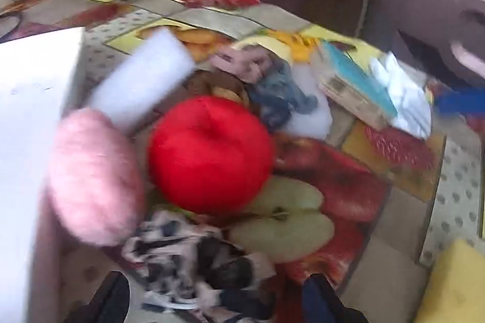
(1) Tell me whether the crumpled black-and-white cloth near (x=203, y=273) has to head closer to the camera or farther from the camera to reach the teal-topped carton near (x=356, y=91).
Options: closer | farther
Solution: farther
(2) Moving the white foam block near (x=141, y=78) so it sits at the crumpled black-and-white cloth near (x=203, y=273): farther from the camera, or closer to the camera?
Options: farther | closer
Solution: closer
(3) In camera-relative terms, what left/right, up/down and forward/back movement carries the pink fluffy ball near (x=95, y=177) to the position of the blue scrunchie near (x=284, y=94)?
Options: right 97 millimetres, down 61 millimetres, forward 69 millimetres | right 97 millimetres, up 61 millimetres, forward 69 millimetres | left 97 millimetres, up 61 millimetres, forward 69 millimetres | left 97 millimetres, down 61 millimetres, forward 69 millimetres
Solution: right 97 millimetres, up 61 millimetres, forward 69 millimetres
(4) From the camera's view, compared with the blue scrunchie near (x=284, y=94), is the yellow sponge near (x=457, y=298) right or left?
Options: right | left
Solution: right
